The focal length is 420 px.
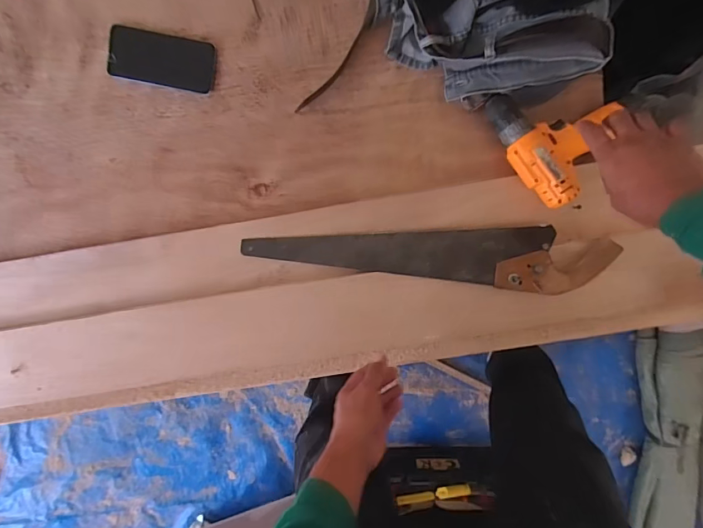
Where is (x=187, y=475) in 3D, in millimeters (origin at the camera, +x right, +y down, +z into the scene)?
(-444, 573, 1138)

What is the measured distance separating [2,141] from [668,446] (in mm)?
1490

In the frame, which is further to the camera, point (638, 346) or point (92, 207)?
point (638, 346)

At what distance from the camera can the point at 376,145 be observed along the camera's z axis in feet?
2.175

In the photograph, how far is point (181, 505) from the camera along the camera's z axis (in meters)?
1.162

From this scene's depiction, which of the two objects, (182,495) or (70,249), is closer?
(70,249)

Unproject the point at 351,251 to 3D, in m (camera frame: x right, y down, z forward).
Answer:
(0.000, -0.020, 0.657)

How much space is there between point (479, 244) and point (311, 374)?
0.350 meters

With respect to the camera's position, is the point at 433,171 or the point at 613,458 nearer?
the point at 433,171

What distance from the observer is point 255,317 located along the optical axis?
683mm

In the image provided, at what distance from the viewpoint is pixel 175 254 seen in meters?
0.671

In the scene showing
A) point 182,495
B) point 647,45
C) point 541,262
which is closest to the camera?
point 541,262

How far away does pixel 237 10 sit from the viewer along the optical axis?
61.3cm

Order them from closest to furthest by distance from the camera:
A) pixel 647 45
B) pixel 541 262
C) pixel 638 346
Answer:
pixel 541 262 → pixel 647 45 → pixel 638 346

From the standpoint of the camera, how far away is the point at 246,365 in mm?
704

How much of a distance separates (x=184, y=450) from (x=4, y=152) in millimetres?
825

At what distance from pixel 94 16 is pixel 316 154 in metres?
0.372

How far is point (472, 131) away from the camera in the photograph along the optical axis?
26.12 inches

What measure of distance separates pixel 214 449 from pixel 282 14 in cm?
102.7

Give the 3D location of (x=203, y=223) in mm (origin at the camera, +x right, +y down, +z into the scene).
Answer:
(-242, -67, 686)

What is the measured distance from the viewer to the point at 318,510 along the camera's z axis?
0.403 metres

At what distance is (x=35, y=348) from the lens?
0.681m

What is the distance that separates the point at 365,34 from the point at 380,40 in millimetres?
23
